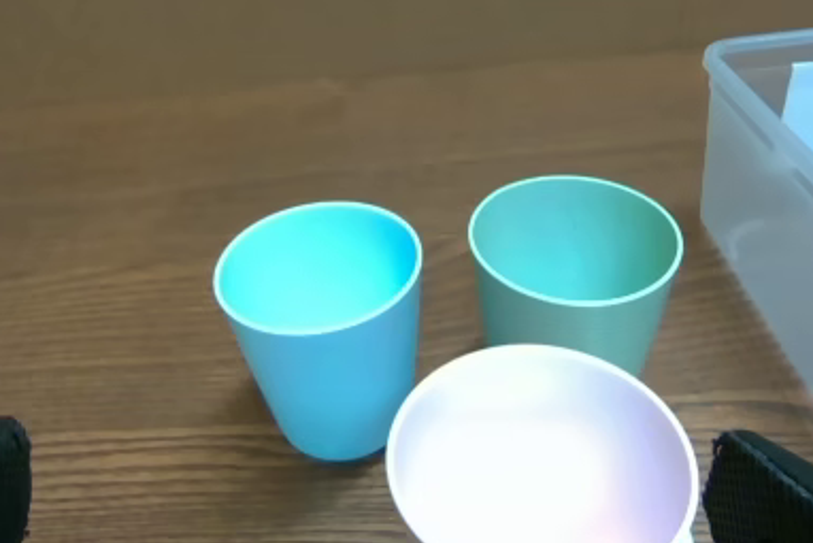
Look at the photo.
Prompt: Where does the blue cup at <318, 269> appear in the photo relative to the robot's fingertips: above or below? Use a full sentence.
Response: The blue cup at <318, 269> appears above the robot's fingertips in the photo.

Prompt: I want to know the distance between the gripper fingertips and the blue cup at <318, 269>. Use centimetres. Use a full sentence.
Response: Measured at the fingertips, my distance to the blue cup at <318, 269> is 19.6 cm.

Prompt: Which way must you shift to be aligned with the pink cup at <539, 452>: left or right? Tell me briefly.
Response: The pink cup at <539, 452> lies to the gripper's right.

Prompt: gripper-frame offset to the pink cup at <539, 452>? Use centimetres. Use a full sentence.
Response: Move the gripper 5.3 cm right, 9.4 cm down and 9.2 cm forward.

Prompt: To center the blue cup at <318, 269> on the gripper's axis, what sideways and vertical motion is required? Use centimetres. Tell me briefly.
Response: You'd move 2.4 cm left and 7.8 cm down.

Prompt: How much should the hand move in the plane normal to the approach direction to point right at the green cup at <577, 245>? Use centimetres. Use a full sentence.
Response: It's 8.6 cm right and 7.1 cm down in the gripper's frame.

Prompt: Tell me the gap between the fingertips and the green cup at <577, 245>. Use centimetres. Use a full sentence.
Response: The distance from the fingertips to the green cup at <577, 245> is 21.8 cm.

